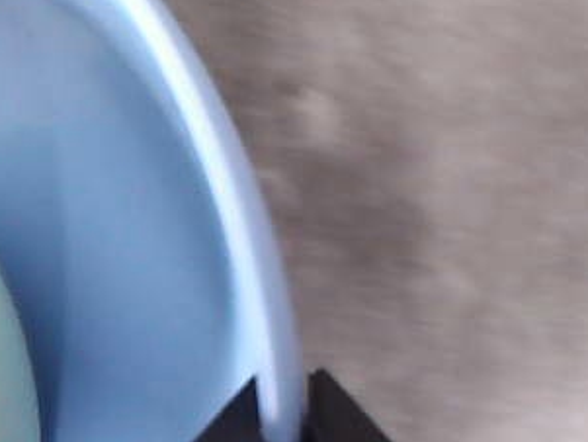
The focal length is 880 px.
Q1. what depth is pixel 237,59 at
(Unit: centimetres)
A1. Maybe 21.5 cm.

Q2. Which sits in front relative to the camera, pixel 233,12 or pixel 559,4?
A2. pixel 559,4

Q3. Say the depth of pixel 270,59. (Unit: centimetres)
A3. The camera is 21.1 cm from pixel 270,59.

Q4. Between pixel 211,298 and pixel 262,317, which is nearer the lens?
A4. Pretty sure it's pixel 262,317.

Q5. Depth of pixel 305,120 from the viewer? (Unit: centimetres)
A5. Estimated at 20.5 cm.

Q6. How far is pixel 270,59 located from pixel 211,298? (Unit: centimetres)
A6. Close to 8.7 cm.

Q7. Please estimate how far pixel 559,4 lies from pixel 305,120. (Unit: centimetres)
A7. 6.1 cm or so.

